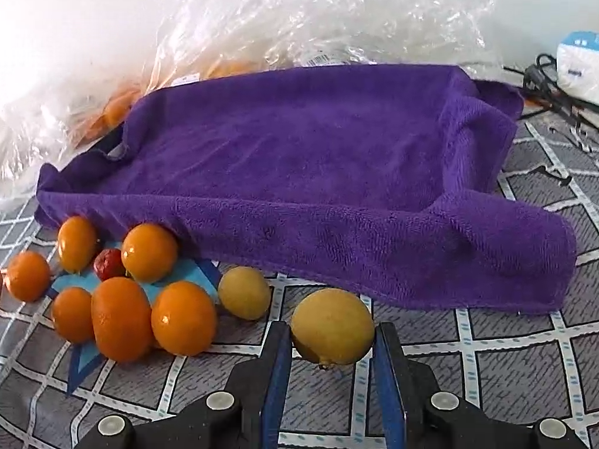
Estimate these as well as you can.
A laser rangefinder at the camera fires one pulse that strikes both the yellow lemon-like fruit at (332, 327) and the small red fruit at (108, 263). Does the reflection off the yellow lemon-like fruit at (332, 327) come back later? no
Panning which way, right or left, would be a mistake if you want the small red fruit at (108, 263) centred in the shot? right
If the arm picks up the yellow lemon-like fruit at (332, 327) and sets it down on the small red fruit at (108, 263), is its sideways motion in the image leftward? yes
